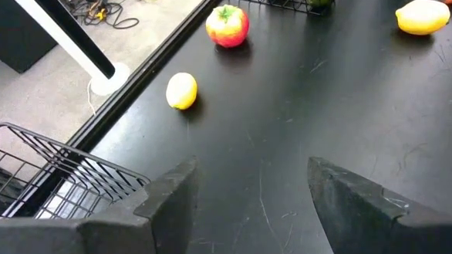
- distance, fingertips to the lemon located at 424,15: 0.446 metres
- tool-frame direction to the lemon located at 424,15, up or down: up
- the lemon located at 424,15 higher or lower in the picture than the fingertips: higher
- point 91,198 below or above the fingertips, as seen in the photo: below
